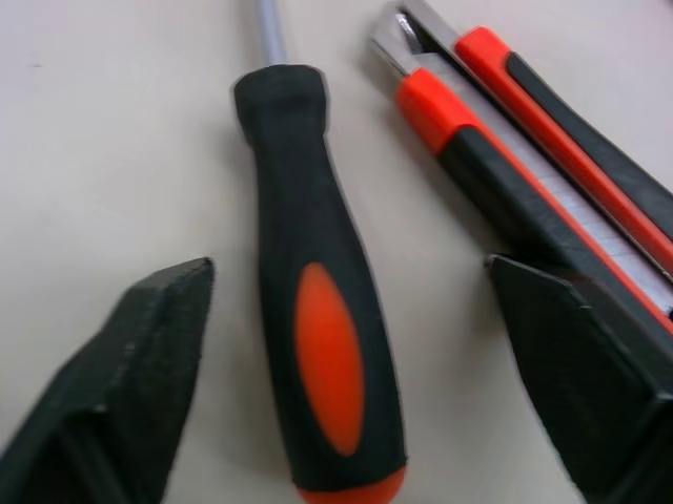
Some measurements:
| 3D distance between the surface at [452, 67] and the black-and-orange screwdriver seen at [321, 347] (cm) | 8.0 |
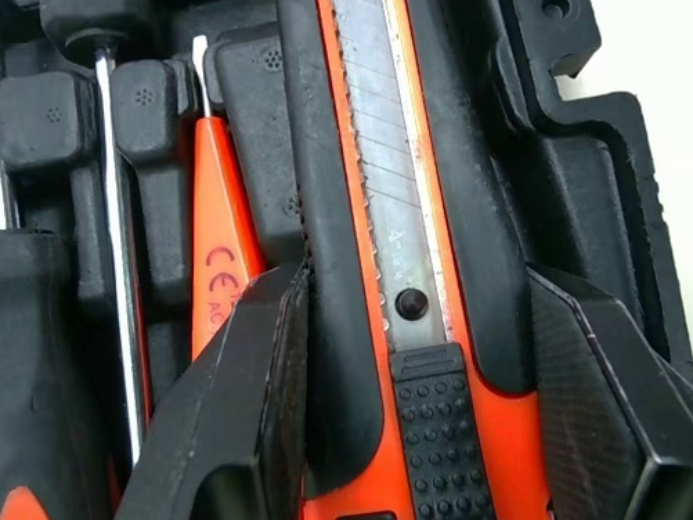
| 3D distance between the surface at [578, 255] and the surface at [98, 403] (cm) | 9.4 |
